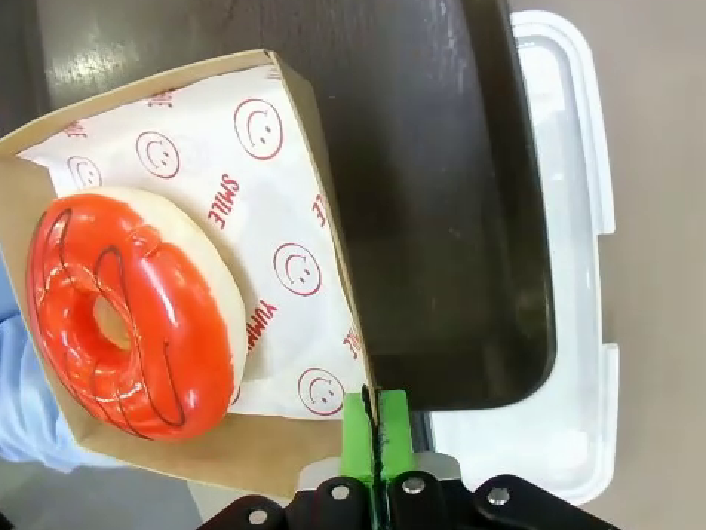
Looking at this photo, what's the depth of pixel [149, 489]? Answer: about 85.0 in
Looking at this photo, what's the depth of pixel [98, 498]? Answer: about 92.4 in
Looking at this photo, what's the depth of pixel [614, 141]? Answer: about 15.8 in
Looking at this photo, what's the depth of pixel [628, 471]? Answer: about 19.0 in
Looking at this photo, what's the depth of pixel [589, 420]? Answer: about 18.4 in
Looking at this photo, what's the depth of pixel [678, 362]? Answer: about 17.2 in
